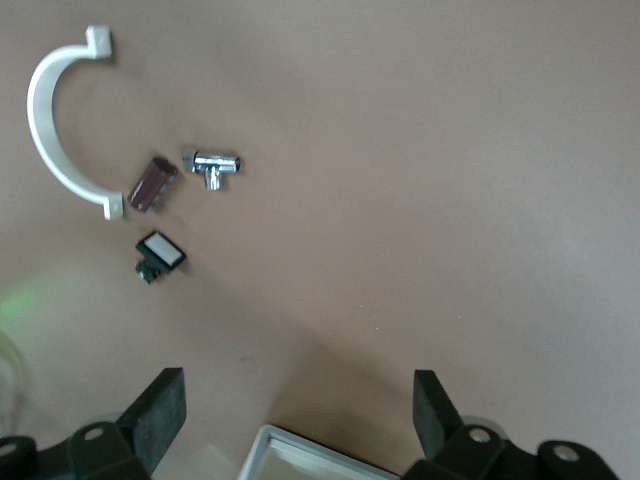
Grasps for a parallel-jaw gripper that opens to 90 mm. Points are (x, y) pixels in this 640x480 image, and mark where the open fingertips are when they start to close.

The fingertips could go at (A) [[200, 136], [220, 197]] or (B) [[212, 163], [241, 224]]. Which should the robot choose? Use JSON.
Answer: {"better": "A", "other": "finger_hits_object"}

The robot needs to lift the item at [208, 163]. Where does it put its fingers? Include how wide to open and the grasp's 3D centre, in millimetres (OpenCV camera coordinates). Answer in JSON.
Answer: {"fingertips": [[212, 142], [212, 195]], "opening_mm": 58, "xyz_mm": [-120, -81, 422]}

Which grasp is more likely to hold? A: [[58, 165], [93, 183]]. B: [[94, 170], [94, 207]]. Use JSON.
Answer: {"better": "B", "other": "too_narrow"}

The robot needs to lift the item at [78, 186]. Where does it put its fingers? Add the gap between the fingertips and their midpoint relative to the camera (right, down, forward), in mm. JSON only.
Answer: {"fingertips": [[22, 100], [67, 106]], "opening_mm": 55, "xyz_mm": [-308, -156, 425]}

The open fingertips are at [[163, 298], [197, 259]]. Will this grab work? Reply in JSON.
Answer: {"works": false, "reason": "slips"}

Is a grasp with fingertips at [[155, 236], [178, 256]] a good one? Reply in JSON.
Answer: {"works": false, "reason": "too_narrow"}

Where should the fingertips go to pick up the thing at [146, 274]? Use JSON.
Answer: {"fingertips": [[134, 239], [184, 276]]}

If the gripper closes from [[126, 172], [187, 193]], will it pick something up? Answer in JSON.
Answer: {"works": true}

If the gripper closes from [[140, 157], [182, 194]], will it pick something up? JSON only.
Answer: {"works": true}

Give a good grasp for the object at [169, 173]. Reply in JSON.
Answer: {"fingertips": [[138, 170], [172, 199]]}

